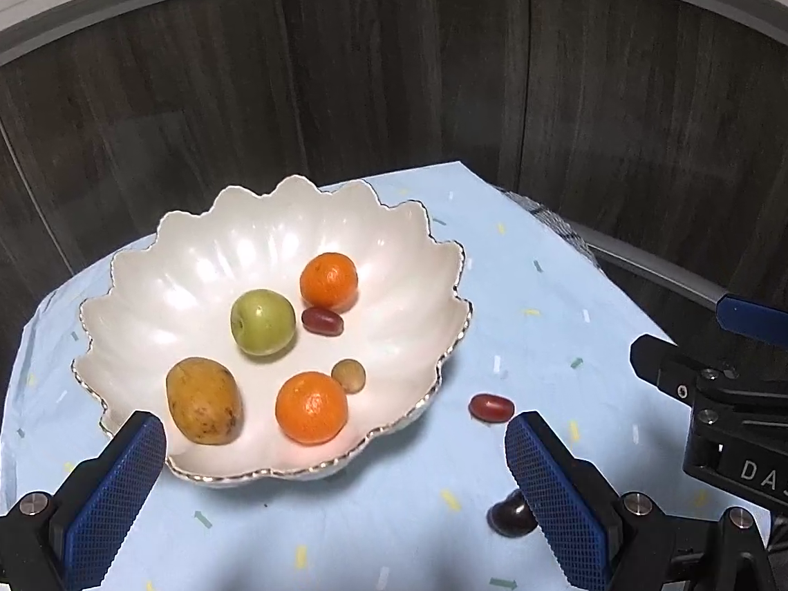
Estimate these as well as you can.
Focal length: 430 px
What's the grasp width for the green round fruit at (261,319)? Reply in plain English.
Something like 4.7 centimetres.
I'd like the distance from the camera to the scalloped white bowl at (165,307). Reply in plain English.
Roughly 34.4 centimetres from the viewpoint.
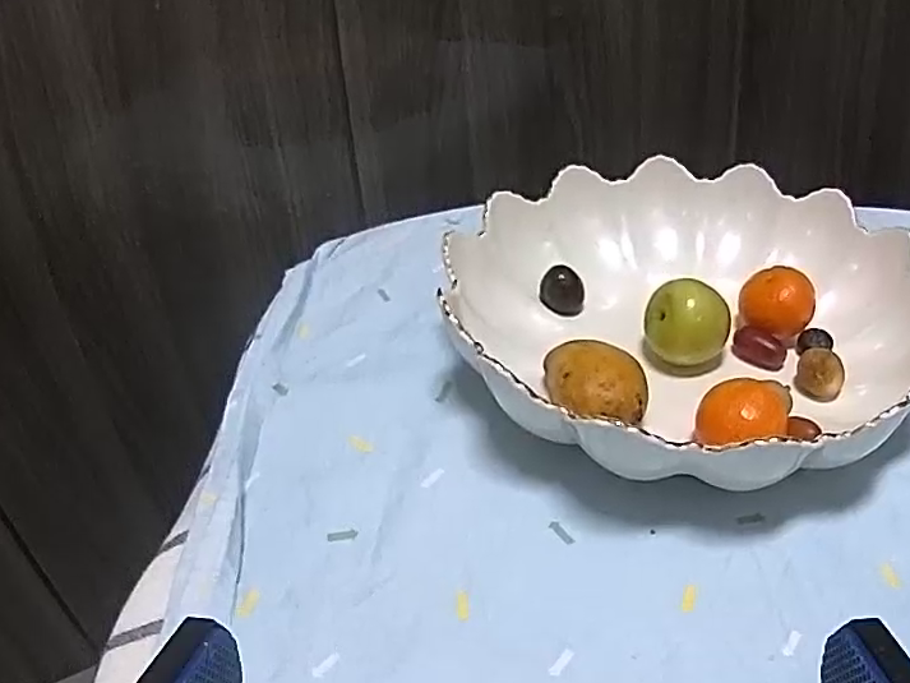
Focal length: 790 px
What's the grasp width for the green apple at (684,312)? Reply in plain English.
Something like 4.6 centimetres.
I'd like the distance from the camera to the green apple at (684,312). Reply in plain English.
Roughly 41.1 centimetres from the viewpoint.
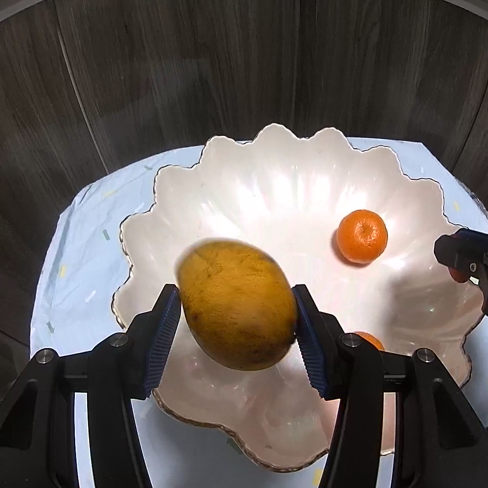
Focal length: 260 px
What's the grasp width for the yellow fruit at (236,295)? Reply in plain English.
Something like 4.4 centimetres.
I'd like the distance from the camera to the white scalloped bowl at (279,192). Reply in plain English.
Roughly 26.1 centimetres from the viewpoint.
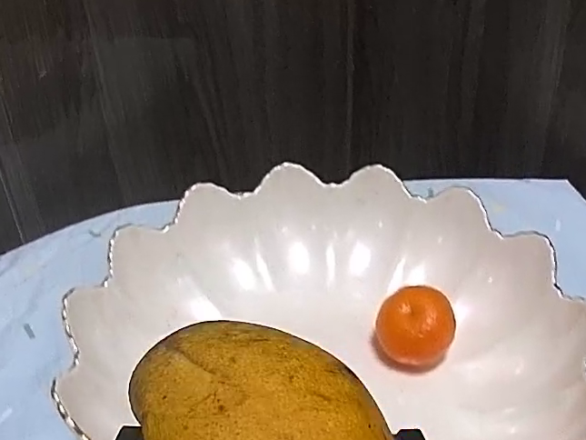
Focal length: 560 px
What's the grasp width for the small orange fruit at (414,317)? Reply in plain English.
Something like 4.6 centimetres.
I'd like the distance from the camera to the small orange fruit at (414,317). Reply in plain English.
Roughly 30.3 centimetres from the viewpoint.
